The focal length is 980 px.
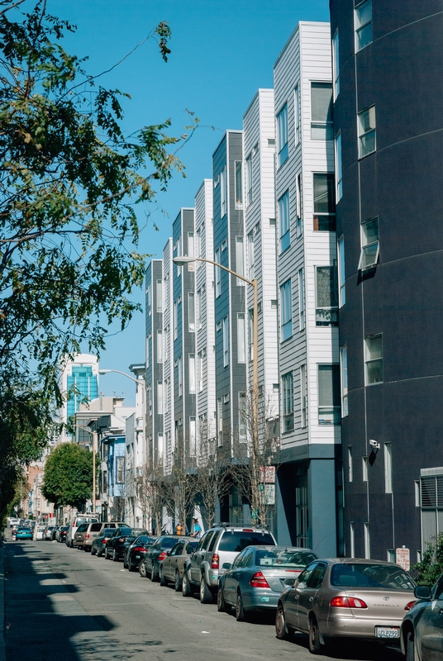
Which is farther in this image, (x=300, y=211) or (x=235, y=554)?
(x=300, y=211)

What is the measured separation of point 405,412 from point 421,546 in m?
3.54

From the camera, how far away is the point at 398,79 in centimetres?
2747

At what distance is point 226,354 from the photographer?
44.2m

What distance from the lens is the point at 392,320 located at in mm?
26844

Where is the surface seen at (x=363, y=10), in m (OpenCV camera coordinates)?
(4.28, -9.67, 29.61)

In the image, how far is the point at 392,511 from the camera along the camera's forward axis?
26.0 m

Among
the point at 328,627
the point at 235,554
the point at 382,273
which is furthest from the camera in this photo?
the point at 382,273

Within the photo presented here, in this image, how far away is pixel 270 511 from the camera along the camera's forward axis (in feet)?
117

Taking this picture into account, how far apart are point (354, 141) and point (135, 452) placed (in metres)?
53.4

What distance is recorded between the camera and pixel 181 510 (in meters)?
50.1

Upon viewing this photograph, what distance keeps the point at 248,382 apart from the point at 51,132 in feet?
103

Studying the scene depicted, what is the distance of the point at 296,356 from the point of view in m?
33.9

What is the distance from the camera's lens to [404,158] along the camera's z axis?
1059 inches

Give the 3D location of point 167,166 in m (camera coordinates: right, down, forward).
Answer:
(-0.58, -1.77, 10.56)

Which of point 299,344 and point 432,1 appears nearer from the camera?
point 432,1

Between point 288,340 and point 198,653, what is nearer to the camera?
point 198,653

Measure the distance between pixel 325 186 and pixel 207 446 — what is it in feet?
54.7

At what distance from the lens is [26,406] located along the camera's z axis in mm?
13195

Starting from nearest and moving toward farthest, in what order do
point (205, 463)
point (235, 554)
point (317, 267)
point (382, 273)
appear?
1. point (235, 554)
2. point (382, 273)
3. point (317, 267)
4. point (205, 463)

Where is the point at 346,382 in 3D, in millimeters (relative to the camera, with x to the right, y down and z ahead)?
(3831, 1581, 30016)

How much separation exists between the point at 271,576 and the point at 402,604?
4.63m

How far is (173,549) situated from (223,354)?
620 inches
